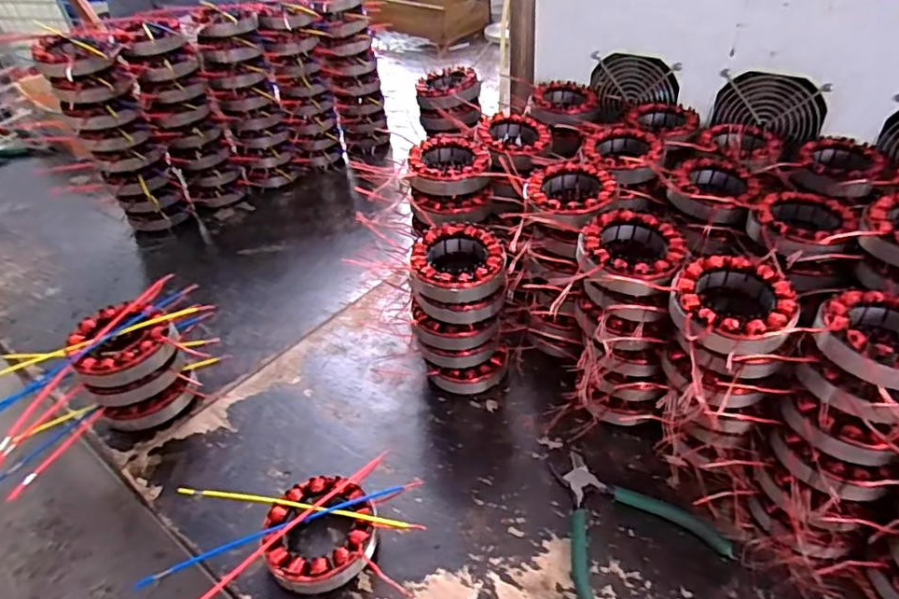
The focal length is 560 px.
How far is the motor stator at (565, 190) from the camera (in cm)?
53.0
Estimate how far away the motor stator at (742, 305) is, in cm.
42.2
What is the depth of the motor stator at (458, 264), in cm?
51.1
